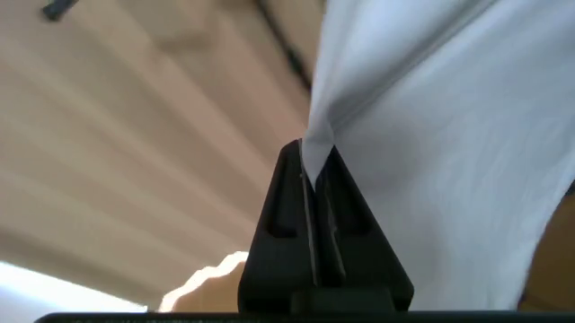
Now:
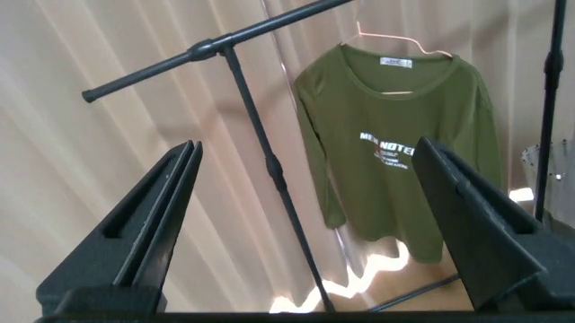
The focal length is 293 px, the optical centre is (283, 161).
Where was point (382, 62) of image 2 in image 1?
out of view
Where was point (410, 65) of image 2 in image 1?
out of view
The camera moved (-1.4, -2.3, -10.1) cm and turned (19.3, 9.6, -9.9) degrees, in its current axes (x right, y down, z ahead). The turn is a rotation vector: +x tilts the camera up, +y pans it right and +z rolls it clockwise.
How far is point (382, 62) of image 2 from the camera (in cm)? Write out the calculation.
Same point in image 1: out of view, so can't triangulate
Depth by eye ≈ 48.3 cm
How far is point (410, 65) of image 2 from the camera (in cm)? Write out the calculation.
Same point in image 1: out of view, so can't triangulate
Depth by eye ≈ 46.2 cm
